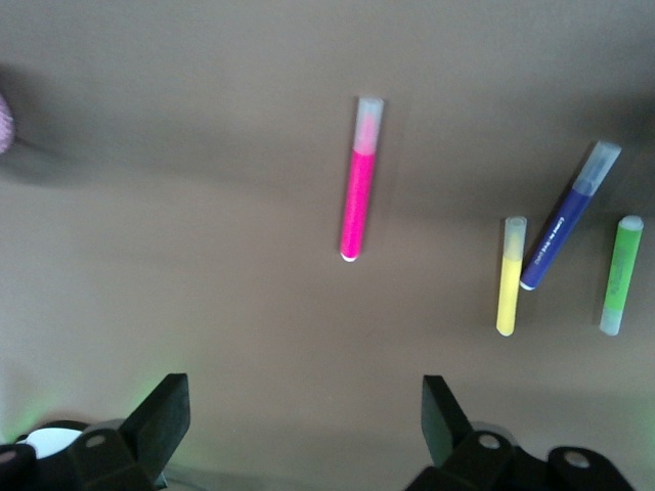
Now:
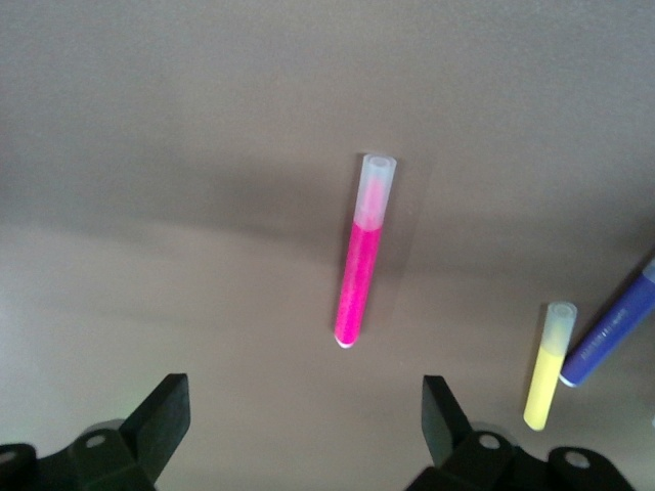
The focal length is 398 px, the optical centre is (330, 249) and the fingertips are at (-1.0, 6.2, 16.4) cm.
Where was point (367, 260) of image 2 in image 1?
[364, 180]
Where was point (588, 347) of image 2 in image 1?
[539, 253]
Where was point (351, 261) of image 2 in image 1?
[352, 182]
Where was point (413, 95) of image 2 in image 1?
[395, 47]
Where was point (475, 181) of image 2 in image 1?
[442, 114]
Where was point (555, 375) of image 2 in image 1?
[516, 281]
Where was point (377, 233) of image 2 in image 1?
[371, 158]
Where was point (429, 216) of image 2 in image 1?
[410, 144]
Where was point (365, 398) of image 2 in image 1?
[367, 311]
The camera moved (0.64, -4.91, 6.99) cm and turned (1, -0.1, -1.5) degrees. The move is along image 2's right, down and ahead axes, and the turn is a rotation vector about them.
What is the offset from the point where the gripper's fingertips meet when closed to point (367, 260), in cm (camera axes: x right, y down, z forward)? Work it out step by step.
Same point in image 1: (364, 180)
Lens distortion: small
Corrected for the turn = (364, 180) rotated by (-1, 0.1, 1.5) degrees = (366, 188)
Shift in y = 188 − 260 = -72 px
Pixels from centre = 188 − 249 = -61 px
Depth = (focal length × move down − pixels from centre × move ahead) / shift = (398 × (-4.91) − (-61) × 6.99) / (-72) = (-1954.18 − (-426.39)) / (-72) = -1527.79 / (-72) = 21.2 cm
Right of the camera = (x − centre x) × depth / focal length = (367 − 330) × 21.2 / 398 = 2.0 cm
Down from the camera = (y − centre y) × depth / focal length = (260 − 249) × 21.2 / 398 = 0.6 cm
From the fingertips = (right, down, depth) − fingertips = (2.0, 0.6, 21.2) − (-1.0, 6.2, 16.4) = (3.0, -5.6, 4.8) cm
Between the fingers? no
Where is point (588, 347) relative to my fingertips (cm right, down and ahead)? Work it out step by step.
Same point in image 1: (539, 253)
Lens distortion: small
Corrected for the turn = (539, 253) rotated by (-1, 0.1, 1.5) degrees = (540, 265)
Shift in y = 265 − 347 = -82 px
Pixels from centre = 265 − 249 = 16 px
Depth = (focal length × move down − pixels from centre × move ahead) / shift = (398 × (-4.91) − 16 × 6.99) / (-82) = (-1954.18 − 111.84) / (-82) = -2066.02 / (-82) = 25.2 cm
Right of the camera ≈ 16.6 cm
Down from the camera ≈ 6.2 cm
From the fingertips = (right, down, depth) − fingertips = (16.6, 6.2, 25.2) − (-1.0, 6.2, 16.4) = (17.6, 0.0, 8.8) cm
Between the fingers? no
